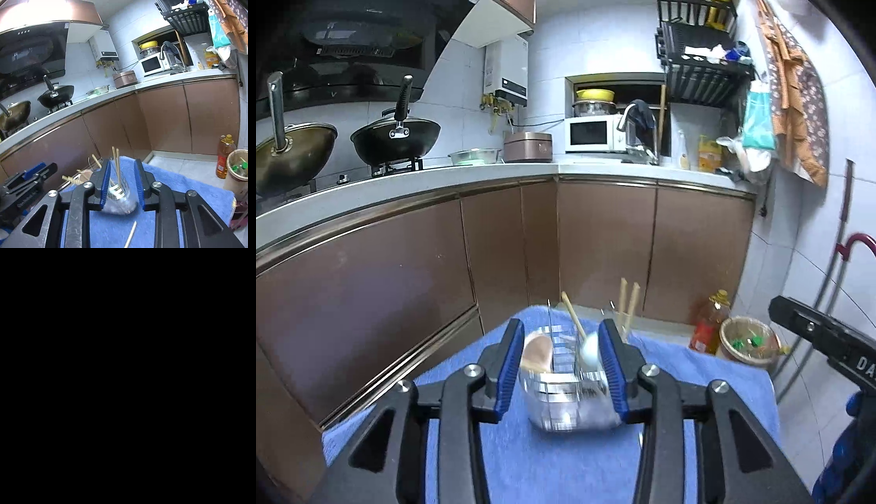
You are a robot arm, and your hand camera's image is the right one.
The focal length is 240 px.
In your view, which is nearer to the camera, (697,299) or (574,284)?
(697,299)

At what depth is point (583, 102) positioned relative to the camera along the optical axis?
1.415 meters

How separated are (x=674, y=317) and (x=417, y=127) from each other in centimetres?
130.0

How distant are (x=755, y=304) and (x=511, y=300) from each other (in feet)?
3.189

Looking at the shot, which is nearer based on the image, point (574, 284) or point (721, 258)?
point (721, 258)

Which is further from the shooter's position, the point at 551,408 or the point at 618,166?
the point at 618,166

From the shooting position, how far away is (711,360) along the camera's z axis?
367 mm

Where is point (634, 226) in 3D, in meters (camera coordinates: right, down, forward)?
(0.301, -0.110, 1.015)

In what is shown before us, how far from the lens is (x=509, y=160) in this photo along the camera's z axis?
1420 mm

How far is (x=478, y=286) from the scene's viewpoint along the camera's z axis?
26.11 inches

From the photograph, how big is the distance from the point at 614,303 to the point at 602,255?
0.261m

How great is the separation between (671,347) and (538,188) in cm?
74.3

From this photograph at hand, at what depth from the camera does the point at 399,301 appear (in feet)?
1.335

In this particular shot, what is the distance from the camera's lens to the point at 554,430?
0.866 ft

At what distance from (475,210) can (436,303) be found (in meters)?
0.267

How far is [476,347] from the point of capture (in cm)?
42.8

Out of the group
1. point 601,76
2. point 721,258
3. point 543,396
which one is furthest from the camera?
point 601,76

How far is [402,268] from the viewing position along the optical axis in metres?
0.415

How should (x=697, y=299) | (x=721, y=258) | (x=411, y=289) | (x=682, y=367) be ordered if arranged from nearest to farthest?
(x=682, y=367)
(x=411, y=289)
(x=721, y=258)
(x=697, y=299)

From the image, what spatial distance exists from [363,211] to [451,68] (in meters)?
1.170

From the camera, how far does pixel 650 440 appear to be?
0.048 m

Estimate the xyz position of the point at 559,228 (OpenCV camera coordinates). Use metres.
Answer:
(-0.031, -0.113, 1.158)

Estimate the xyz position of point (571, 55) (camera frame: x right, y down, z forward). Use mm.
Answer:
(48, -1420, 1298)
